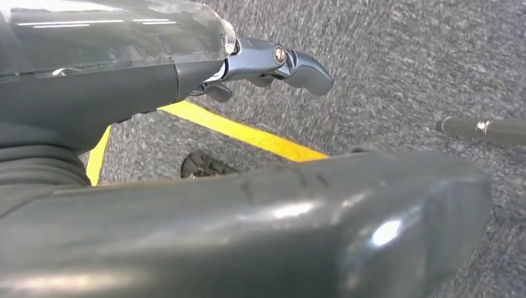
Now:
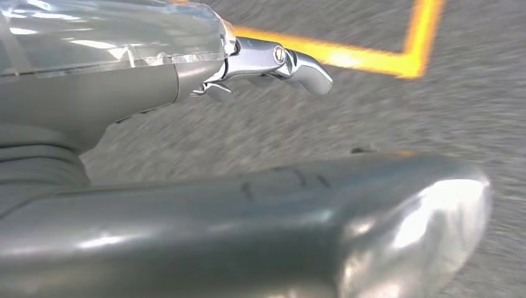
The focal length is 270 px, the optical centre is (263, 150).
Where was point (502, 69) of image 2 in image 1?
out of view
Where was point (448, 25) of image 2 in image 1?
out of view
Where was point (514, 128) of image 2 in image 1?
out of view
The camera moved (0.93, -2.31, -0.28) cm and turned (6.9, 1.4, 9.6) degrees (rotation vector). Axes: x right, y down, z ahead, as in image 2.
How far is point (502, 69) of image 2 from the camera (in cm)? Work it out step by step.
Same point in image 1: out of view, so can't triangulate
Depth ~ 26.8 cm
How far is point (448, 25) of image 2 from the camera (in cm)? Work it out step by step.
Same point in image 1: out of view, so can't triangulate
Depth ~ 26.7 cm
